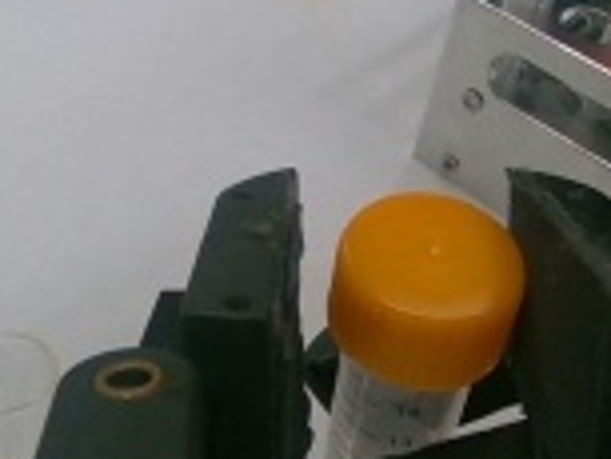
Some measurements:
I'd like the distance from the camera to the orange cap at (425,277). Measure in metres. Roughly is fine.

0.09

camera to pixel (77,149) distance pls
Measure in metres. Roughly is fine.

0.31

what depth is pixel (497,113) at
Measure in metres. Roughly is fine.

0.29

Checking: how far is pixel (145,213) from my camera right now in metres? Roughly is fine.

0.29

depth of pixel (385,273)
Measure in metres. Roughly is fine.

0.09

